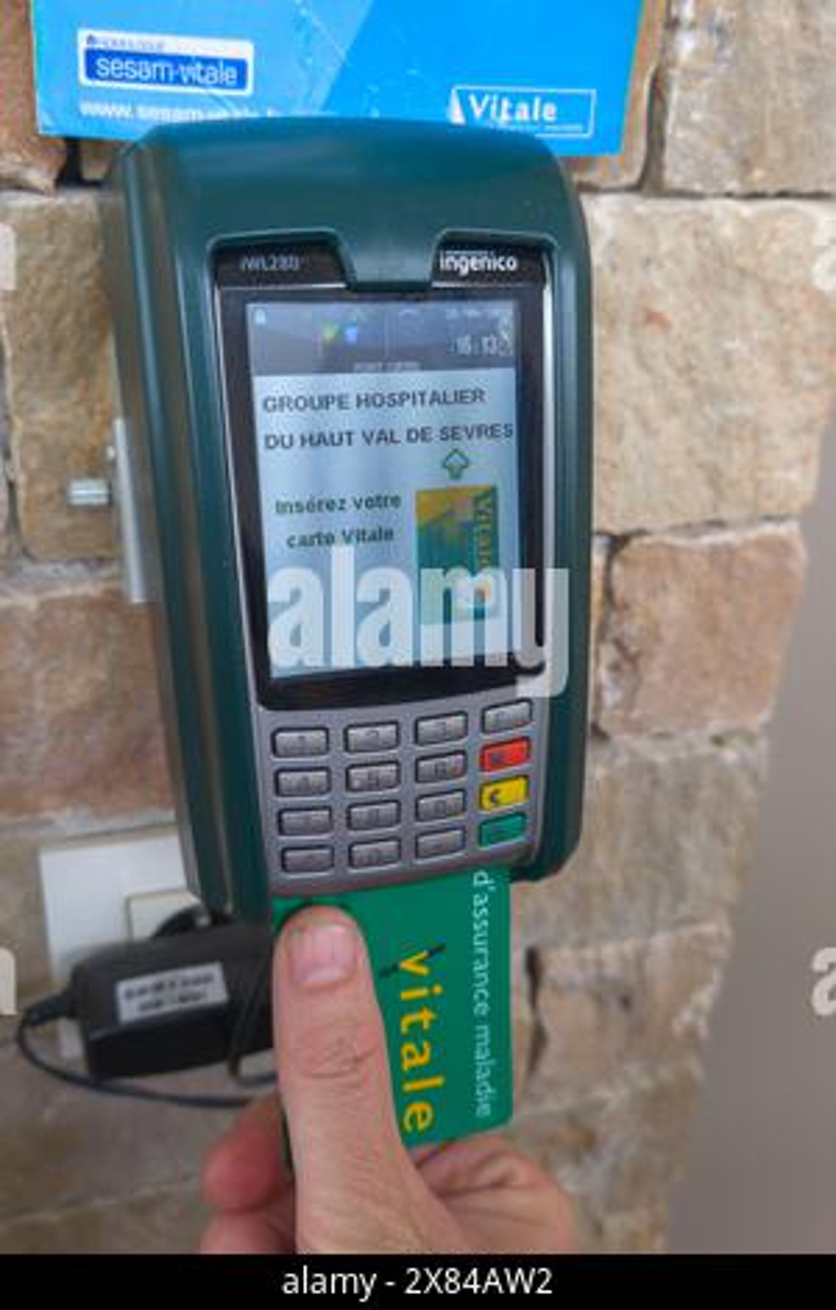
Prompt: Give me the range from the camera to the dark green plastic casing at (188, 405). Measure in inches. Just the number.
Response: 16.0

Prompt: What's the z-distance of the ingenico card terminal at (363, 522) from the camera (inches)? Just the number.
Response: 16.8

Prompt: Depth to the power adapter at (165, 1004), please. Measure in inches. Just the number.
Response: 20.3

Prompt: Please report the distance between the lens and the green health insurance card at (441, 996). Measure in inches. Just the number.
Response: 18.2

